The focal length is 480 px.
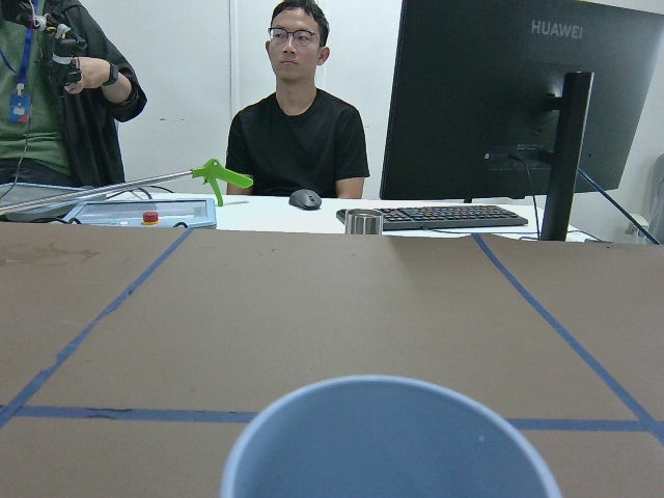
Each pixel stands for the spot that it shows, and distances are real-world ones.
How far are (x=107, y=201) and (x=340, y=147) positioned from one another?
70.8 cm

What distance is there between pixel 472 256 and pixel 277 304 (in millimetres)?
282

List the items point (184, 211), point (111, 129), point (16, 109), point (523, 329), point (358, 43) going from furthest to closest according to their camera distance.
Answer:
point (358, 43) → point (111, 129) → point (16, 109) → point (184, 211) → point (523, 329)

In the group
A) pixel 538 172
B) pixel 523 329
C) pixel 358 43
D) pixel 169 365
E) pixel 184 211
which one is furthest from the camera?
pixel 358 43

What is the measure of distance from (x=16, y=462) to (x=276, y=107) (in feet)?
4.683

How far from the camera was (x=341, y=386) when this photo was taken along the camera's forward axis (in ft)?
0.637

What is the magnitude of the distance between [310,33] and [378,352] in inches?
51.97

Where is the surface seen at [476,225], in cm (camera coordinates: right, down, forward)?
(34.0, -5.1, 113.7)

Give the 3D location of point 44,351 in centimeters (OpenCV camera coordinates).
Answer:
(-21.5, 7.7, 35.7)

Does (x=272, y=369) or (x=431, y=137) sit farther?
(x=431, y=137)

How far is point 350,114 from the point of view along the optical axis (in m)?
1.515

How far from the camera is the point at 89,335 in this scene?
0.381 m

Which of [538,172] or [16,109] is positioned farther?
[16,109]

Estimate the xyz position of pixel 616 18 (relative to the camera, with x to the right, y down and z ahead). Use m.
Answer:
(0.464, -0.375, 0.781)

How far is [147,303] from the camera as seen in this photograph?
441 mm

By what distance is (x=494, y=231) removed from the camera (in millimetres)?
1091

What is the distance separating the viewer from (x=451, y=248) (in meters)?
0.638

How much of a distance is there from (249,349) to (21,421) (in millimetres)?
151

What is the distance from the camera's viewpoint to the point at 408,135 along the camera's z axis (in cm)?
71.2

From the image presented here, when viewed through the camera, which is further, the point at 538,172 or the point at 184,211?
the point at 184,211

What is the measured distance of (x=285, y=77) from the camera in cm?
149.7

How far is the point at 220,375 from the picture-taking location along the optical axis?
0.337 meters
